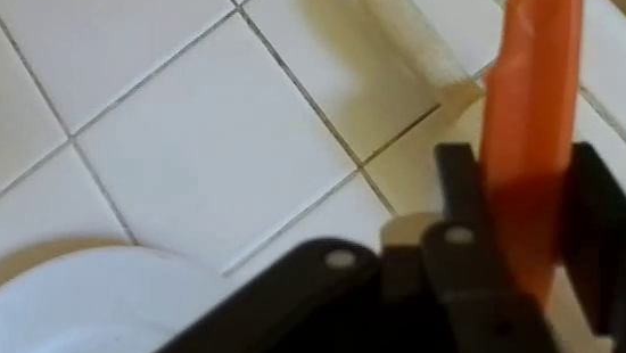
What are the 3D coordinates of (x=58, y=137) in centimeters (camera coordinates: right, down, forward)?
(-13.4, -2.2, 45.4)

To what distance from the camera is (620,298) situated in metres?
0.132

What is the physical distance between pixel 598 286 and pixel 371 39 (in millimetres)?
288

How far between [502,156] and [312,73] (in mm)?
269

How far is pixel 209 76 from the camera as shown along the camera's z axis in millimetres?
436

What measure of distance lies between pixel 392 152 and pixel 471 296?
29.6 cm

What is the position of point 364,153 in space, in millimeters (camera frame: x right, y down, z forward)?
(25, -12, 404)

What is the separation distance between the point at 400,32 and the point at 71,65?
0.633ft

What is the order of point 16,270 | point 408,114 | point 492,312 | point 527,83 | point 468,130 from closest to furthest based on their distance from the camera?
point 492,312 < point 527,83 < point 468,130 < point 408,114 < point 16,270

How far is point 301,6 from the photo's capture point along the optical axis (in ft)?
1.409

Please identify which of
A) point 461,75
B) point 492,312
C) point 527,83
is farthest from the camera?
point 461,75

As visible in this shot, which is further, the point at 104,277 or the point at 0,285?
the point at 0,285

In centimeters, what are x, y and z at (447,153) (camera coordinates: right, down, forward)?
(2.6, -0.5, 16.0)

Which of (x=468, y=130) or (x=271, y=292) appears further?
(x=468, y=130)

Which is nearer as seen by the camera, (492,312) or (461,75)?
(492,312)

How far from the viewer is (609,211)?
137 millimetres

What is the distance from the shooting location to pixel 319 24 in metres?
0.424

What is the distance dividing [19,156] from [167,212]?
94 mm

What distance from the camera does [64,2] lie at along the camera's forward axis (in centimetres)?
47.1

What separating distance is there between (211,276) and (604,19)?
8.66 inches

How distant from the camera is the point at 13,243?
44.8cm

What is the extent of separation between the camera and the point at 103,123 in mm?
448

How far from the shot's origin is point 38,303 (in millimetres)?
414
